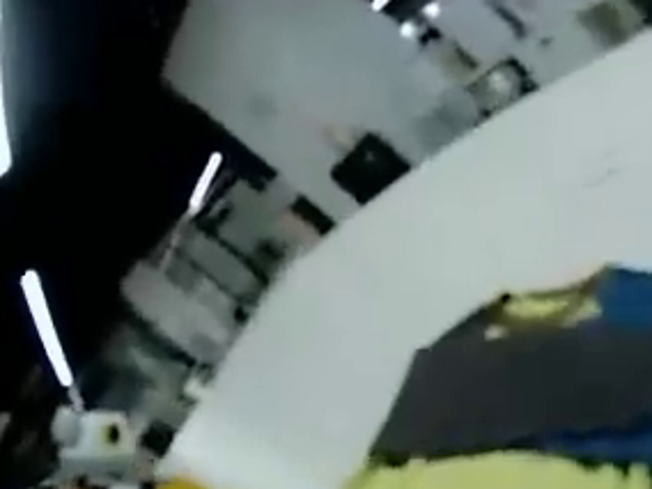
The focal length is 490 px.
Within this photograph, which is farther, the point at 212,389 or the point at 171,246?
the point at 171,246

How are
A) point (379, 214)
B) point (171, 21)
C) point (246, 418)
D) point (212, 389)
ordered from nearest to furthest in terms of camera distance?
point (246, 418), point (379, 214), point (212, 389), point (171, 21)

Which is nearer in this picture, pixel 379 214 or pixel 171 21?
pixel 379 214

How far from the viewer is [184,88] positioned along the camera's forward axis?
3.587m

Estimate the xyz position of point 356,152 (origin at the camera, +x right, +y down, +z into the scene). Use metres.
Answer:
(0.170, -0.567, 2.918)

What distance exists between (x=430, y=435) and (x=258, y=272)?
6.026 meters

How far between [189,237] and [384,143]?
3.901m

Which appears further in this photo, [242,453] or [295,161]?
[295,161]

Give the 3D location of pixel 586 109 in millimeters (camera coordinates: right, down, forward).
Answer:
(434, -270, 748)

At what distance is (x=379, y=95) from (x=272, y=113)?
74.1 centimetres

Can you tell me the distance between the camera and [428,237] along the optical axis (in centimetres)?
86.8

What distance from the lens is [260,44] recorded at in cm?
303.1

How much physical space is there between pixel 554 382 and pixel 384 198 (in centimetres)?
127.6

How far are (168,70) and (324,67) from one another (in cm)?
132.5

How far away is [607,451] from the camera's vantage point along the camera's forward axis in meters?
0.226

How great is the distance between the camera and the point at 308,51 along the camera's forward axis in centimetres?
305.3

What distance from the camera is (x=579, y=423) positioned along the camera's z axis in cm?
25.9

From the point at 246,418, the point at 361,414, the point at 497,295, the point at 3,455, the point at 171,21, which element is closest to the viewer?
the point at 497,295

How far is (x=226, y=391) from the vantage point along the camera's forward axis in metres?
1.388

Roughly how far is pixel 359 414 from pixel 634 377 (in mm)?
376

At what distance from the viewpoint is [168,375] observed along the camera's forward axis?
19.113ft

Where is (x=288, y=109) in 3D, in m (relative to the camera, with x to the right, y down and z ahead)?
(-0.280, -0.940, 3.224)

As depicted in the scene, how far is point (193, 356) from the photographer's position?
5.997 m
